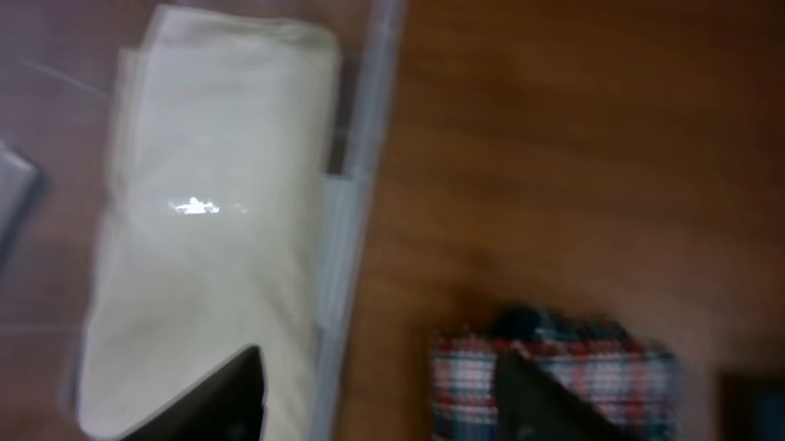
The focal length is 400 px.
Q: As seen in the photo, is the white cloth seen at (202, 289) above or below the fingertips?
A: above
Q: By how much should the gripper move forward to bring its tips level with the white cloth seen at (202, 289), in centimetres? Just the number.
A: 17.1
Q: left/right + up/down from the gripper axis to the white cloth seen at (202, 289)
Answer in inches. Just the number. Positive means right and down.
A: [-5.4, 3.8]
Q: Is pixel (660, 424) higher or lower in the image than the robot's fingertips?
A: lower
